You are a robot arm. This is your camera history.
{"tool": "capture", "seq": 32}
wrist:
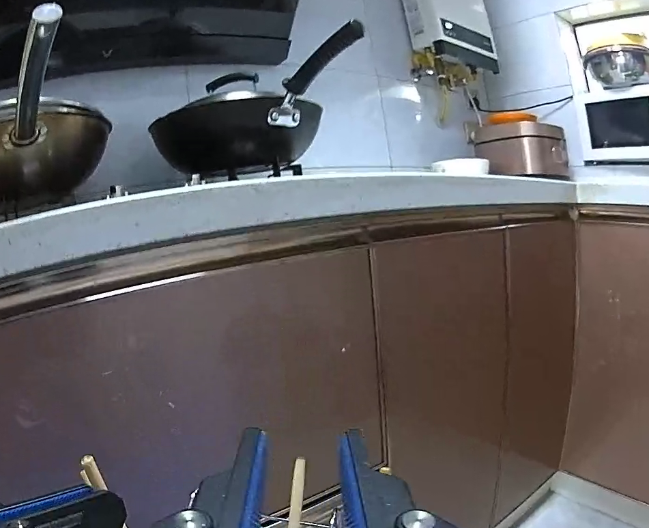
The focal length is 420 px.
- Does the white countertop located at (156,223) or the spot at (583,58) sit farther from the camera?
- the spot at (583,58)
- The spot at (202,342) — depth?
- 15.1 inches
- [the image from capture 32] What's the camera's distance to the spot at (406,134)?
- 50.4 inches
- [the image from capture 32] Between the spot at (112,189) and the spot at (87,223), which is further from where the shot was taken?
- the spot at (112,189)
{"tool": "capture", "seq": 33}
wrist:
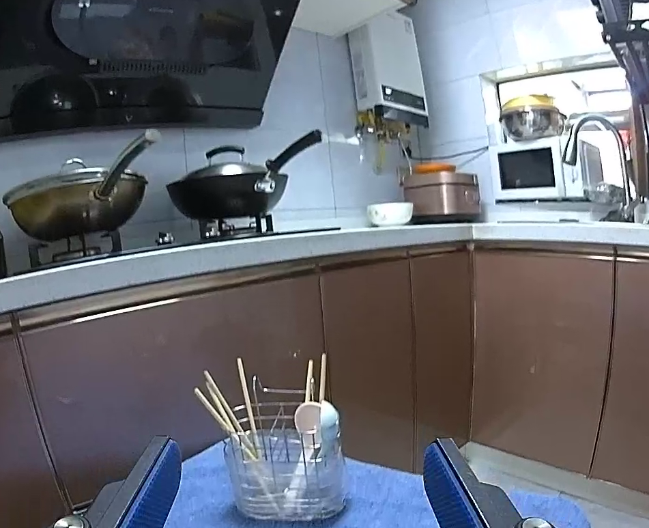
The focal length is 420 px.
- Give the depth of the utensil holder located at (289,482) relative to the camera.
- 17.4 inches
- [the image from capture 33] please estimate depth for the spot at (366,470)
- 21.8 inches
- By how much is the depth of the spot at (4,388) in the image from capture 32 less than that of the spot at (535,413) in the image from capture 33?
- 31.5 inches
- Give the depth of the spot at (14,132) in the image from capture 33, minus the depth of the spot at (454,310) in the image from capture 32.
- 10.3 inches
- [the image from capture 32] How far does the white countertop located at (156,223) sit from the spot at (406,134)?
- 42.5 inches
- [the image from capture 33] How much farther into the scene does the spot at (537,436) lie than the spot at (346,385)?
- 7.3 inches
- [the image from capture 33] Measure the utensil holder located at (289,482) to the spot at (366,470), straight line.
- 6.3 inches
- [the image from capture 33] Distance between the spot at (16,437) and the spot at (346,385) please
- 26.1 inches
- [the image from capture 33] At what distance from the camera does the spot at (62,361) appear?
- 20.4 inches
